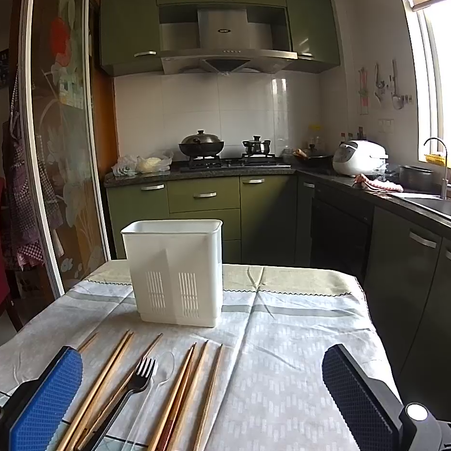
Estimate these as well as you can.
Toward the white basket near [175, 258], how far does the dark fork near [138, 382] need to go in each camera direction: left/right, up/down, forward/back?
(a) right: 1.8 in, then up: 6.3 in, then forward: 2.5 in
(b) left: 1.8 in, then up: 6.3 in, then forward: 2.5 in
(c) right: 1.8 in, then down: 6.3 in, then forward: 2.5 in
(d) left: 1.8 in, then down: 6.3 in, then forward: 2.5 in
a

For the dark fork near [138, 382], the stationary target, which direction must the rice cooker near [357, 157] be moved horizontally in the image?
(a) left
(b) right
a

The dark fork near [138, 382] stays put; if you carried the plain light wooden chopstick near [213, 377] there, would you move it right or left across the image?
(a) right
(b) left
b

Does the width of the white basket near [175, 258] exceed 4 in?
(a) No
(b) Yes
b

To get the white basket near [175, 258] to the plain light wooden chopstick near [213, 377], which way does it have to go in the frame: down or up?
(a) up
(b) down
b

Along the camera's depth axis, is the white basket near [175, 258] closer or farther than the rice cooker near [357, 157]?
(a) farther
(b) closer
b

